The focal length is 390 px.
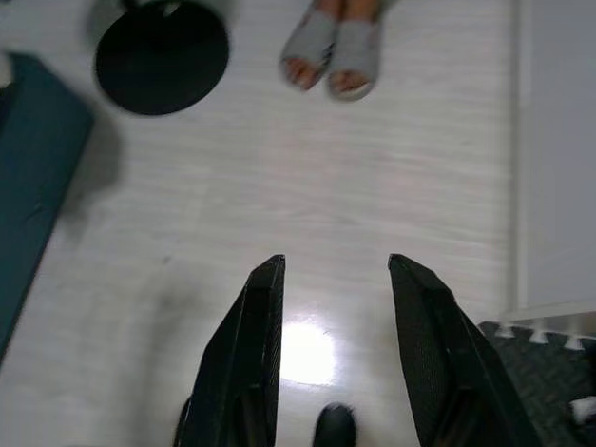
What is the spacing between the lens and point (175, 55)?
932mm

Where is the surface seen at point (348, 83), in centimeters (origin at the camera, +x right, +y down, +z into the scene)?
(11.0, -30.6, 84.1)

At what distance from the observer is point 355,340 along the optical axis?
2.286 ft

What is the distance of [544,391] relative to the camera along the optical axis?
2.017 ft

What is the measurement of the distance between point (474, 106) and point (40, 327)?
104.1 centimetres

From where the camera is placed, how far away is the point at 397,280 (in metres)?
0.102

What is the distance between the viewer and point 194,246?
817 millimetres

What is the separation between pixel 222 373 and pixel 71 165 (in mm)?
951

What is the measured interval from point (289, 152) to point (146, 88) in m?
0.380

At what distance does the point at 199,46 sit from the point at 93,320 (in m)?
0.672

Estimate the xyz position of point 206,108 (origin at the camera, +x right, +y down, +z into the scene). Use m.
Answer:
(-0.219, -0.274, 0.925)

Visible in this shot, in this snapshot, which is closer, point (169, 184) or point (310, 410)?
point (310, 410)

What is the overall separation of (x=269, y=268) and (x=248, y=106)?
0.867 m

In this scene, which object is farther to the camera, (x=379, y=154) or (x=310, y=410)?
(x=379, y=154)

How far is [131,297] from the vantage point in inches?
31.65

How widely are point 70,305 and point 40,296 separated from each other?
3.00 inches

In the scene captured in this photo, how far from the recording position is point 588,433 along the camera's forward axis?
57.6cm

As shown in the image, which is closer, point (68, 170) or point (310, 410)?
point (310, 410)

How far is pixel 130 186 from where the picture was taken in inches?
34.72

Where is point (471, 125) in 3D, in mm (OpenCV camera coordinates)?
(374, -212, 826)

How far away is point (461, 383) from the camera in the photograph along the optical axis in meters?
0.066
